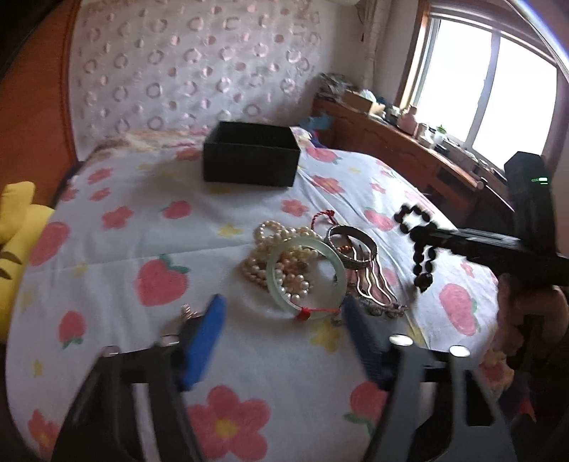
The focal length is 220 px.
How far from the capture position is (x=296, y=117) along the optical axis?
2.033 m

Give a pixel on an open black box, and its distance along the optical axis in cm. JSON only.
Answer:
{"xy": [250, 160], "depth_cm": 26.4}

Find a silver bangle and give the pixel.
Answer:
[350,259]

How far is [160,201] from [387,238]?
0.952 feet

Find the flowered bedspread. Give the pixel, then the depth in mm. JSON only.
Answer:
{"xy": [117, 256], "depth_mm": 166}

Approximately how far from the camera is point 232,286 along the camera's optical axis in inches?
6.81

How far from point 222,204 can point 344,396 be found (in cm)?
23.1

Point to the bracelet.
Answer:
[421, 248]

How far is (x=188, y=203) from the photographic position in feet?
0.787

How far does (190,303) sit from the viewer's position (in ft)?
0.505

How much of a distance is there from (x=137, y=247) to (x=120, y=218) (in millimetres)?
63

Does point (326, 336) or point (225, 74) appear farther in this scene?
point (225, 74)

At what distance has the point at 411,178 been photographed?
1.252m

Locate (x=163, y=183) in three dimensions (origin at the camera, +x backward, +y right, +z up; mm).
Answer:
(-263, -167, 81)

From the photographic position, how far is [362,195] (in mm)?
330

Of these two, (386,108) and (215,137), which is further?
(386,108)

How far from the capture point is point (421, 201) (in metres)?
0.379

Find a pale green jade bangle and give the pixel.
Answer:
(272, 277)

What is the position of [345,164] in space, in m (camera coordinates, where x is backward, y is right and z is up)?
(-0.421, 0.128, 0.160)

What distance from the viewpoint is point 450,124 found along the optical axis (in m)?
1.247

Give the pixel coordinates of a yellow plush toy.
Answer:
[18,227]

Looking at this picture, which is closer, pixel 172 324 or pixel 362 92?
pixel 172 324

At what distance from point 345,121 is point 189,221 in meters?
1.903
